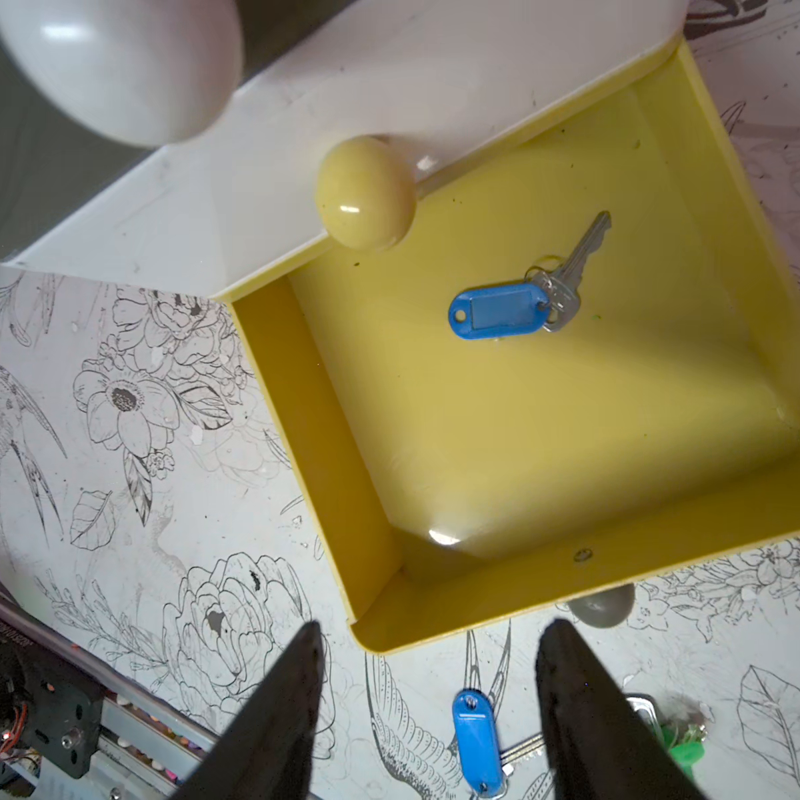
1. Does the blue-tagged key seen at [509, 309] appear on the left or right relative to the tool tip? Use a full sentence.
The lateral correction needed for the blue-tagged key seen at [509, 309] is to the right.
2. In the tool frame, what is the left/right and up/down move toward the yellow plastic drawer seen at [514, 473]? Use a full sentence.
In the end effector's frame, pointing the fingers straight at the yellow plastic drawer seen at [514, 473] calls for a shift of 2 inches right and 2 inches down.
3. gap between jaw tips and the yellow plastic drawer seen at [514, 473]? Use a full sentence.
The separation between the fingertips and the yellow plastic drawer seen at [514, 473] measures 5 inches.
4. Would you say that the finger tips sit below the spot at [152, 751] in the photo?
No.
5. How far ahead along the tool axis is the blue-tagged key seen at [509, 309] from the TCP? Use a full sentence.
Along the tool axis, the blue-tagged key seen at [509, 309] sits beyond the tool tip by 6 inches.
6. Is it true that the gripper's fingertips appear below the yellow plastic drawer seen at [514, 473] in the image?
Yes.
